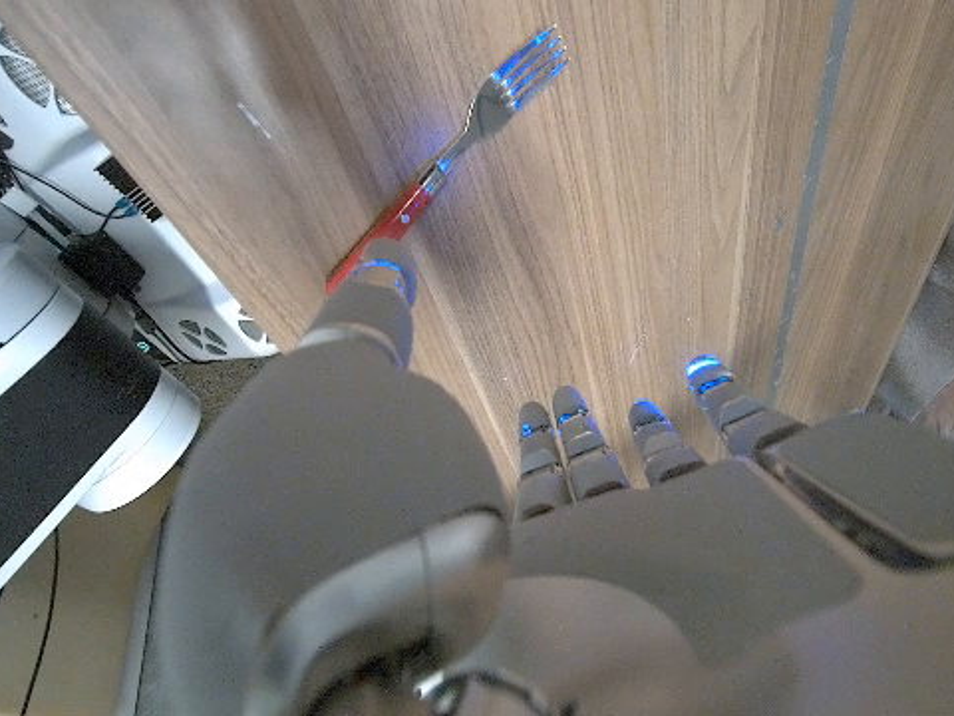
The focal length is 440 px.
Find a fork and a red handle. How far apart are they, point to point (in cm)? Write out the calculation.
Fork: at (533, 66), depth ≈ 26.0 cm
Red handle: at (400, 217), depth ≈ 27.1 cm
Gap across the image ≈ 11.3 cm
Depth gap = 27.1 - 26.0 = 1.1 cm
Total distance = √(gap across the image² + depth gap²) = √(11.3² + 1.1²) = 11.4 cm
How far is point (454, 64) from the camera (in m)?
0.246
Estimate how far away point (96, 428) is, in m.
0.431
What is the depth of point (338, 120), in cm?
23.9
